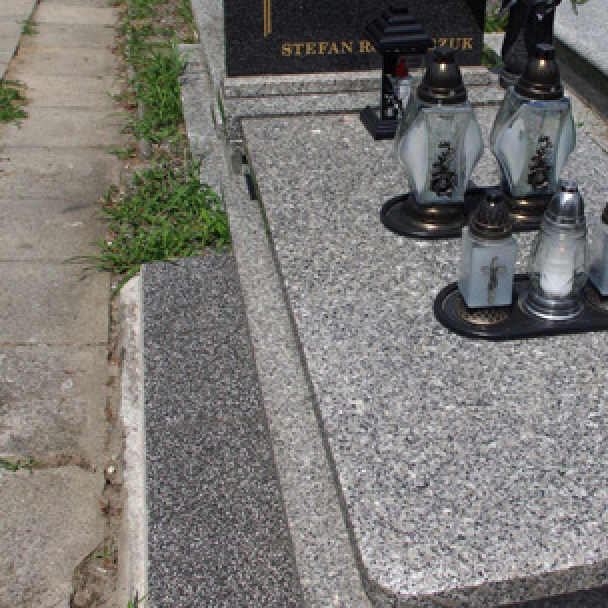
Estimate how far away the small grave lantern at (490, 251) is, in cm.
176.4
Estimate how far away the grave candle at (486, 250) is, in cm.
176.4
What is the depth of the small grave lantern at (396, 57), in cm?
241.2
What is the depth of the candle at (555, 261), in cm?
180.0
